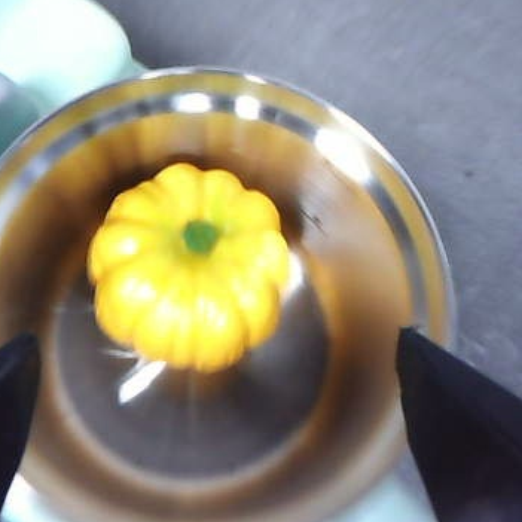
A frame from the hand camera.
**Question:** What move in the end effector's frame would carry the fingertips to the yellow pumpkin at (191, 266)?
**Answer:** left: 0.4 in, down: 1.6 in, forward: 4.5 in

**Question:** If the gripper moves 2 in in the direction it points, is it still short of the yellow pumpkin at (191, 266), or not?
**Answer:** yes

